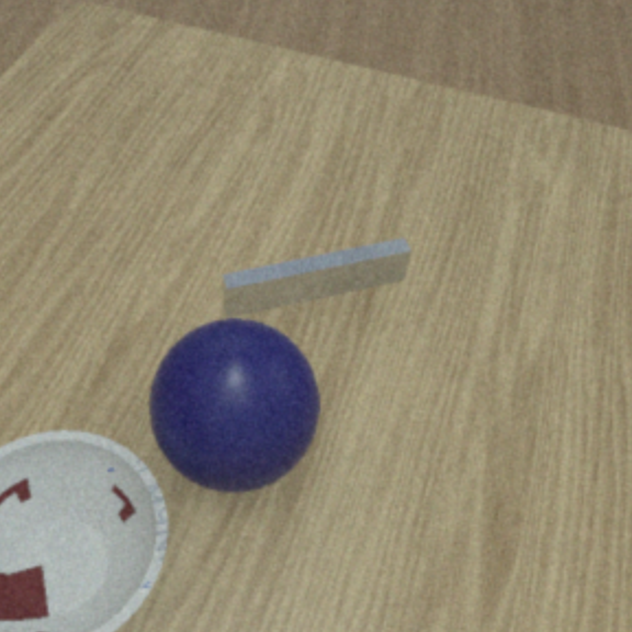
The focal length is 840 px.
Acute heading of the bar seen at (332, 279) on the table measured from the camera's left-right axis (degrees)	19
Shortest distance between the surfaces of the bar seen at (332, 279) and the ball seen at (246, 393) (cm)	3.5
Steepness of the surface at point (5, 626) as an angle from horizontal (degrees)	49
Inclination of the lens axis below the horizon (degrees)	52
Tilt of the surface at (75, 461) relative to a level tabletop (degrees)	58
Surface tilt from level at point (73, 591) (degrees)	0
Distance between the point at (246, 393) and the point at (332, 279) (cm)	11.7
